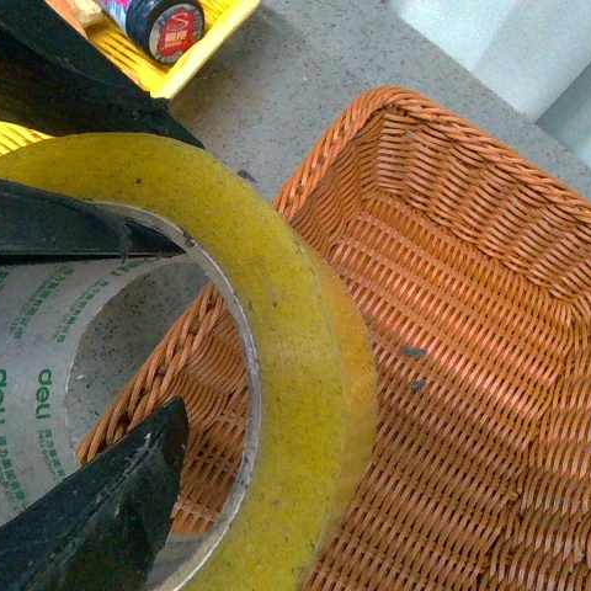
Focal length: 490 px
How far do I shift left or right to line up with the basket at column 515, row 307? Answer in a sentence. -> Relative to the jaws, the side-to-side position of the basket at column 515, row 307 is 106 millimetres right.
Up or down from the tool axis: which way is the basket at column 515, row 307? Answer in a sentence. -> In the gripper's own frame, pointing straight at the basket at column 515, row 307 requires the gripper to move down.
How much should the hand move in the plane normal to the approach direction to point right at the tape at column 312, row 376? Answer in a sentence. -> The end effector points straight at the tape at column 312, row 376 after shifting 13 millimetres left and 15 millimetres up.
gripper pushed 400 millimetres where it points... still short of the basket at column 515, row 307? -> nope
